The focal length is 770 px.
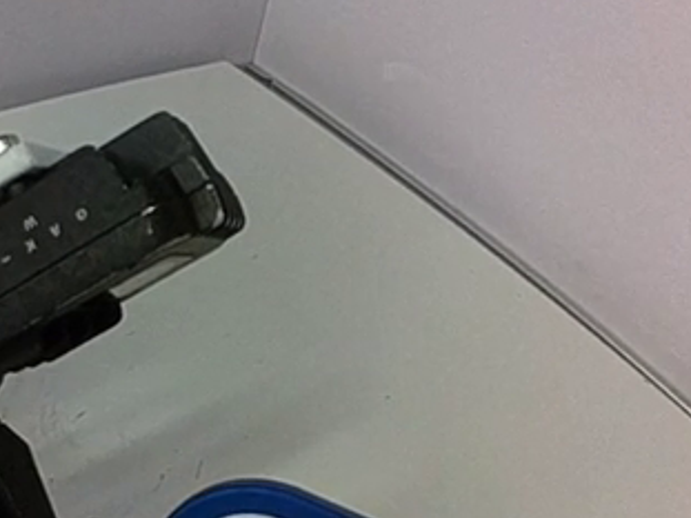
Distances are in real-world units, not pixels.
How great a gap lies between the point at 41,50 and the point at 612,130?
43.9 cm

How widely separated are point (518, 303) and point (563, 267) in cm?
7.6

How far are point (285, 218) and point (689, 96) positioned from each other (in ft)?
0.973

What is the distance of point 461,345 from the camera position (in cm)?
48.6

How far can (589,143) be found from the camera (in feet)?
1.798

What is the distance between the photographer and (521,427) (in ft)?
1.462

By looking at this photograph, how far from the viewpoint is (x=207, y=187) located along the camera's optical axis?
12.2 cm

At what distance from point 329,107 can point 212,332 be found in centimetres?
34.1

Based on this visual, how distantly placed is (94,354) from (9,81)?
11.10 inches

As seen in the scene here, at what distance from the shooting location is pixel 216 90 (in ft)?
2.170

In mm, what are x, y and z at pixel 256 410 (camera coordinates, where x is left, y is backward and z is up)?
(46, -397, -80)

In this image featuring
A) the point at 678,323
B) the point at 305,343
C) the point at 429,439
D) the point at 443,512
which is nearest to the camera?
the point at 443,512

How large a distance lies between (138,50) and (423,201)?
27.7cm

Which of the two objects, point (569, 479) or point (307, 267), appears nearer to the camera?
point (569, 479)

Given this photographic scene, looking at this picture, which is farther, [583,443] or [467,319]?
[467,319]

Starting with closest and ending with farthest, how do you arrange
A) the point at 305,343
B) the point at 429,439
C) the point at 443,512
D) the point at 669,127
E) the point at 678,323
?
the point at 443,512
the point at 429,439
the point at 305,343
the point at 669,127
the point at 678,323

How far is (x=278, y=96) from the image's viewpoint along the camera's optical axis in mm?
721

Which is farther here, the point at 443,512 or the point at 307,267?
the point at 307,267

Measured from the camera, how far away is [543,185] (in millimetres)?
585

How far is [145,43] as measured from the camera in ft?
2.089

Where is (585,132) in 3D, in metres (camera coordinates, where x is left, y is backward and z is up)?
(-0.179, -0.548, 0.094)

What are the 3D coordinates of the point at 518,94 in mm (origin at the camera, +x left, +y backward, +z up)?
(-136, -577, 127)

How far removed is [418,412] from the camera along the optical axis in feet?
1.411
